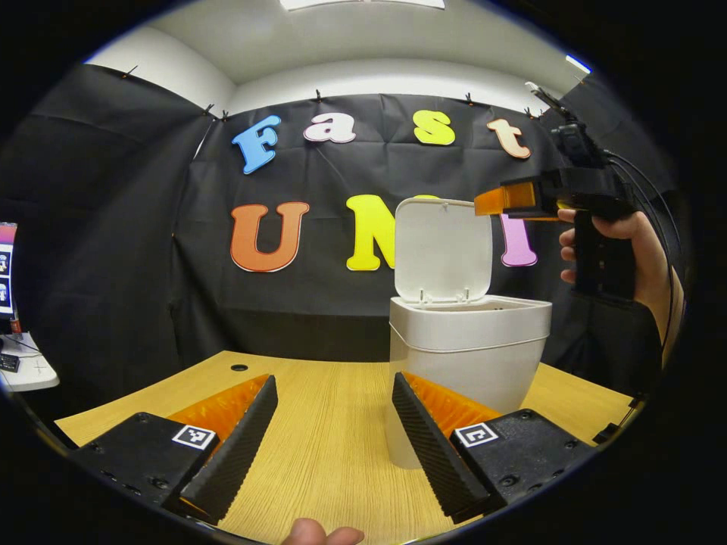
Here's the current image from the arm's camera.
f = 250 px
Query: When you look at this picture and think about how far things are from the camera, which would you say is nearer, pixel <434, 299> or the wooden desktop located at <326, 446>? Tell me briefly.
Result: I'd say the wooden desktop located at <326, 446>.
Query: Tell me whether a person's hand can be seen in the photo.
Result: Yes, a hand is visible.
Query: From where this photo was taken, how far away is the desktop garbage bin located at <469, 356>? Tell me briefly.
Result: It's roughly 7.9 inches from the lens.
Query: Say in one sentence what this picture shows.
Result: A fisheye view over a gripper's black and orange jaws shows a white bin with its lid open on a wooden table, in front of a black curtain with colorful letters.
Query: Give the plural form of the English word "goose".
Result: The plural of "goose" is "geese".
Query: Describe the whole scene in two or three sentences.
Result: A pale wooden table holds a white bin with its lid raised, and the black and orange jaws of a gripper reach in from the bottom of the view. Behind the table hangs a black curtain decorated with large colorful letters. On the right, a person's hand holds another black and orange device, and part of a lit screen shows at the left edge.
